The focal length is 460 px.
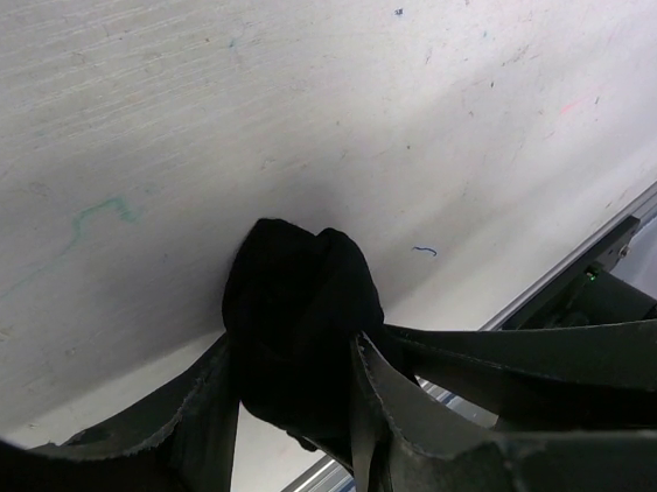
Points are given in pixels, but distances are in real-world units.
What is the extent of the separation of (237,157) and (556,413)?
12.4 centimetres

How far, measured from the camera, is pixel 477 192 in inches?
8.76

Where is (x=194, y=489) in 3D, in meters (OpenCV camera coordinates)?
(-0.024, 0.044, 0.080)

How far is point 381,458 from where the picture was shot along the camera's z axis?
74mm

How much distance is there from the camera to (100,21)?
3.38 inches

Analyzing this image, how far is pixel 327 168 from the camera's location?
147 millimetres

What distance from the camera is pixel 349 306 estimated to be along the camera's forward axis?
144 millimetres

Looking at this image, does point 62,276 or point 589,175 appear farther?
point 589,175

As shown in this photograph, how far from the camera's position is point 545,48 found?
19.1 centimetres

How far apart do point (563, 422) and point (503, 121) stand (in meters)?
0.126

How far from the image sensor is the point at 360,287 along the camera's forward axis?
14.8 cm

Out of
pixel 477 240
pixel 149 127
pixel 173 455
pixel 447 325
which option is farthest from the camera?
pixel 447 325

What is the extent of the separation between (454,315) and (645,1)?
19.3cm

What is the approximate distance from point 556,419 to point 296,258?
0.097m

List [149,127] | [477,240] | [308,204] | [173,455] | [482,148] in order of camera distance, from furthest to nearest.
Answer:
[477,240], [482,148], [308,204], [149,127], [173,455]

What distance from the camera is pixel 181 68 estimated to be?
0.100 meters

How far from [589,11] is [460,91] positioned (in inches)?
3.24

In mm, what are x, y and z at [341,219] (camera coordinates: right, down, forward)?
(5, -9, 166)

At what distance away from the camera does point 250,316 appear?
13.6 cm

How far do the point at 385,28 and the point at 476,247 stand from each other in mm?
156

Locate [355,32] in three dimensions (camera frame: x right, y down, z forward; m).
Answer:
(0.007, -0.058, 0.125)

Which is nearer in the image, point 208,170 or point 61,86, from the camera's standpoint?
point 61,86
